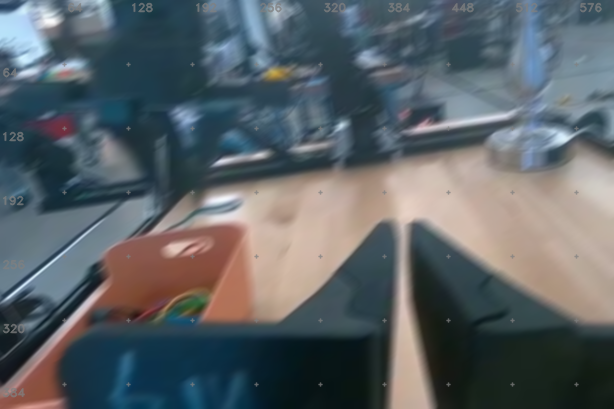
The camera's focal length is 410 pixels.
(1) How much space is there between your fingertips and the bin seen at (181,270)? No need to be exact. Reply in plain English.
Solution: Measured at the fingertips, my distance to the bin seen at (181,270) is 365 mm.
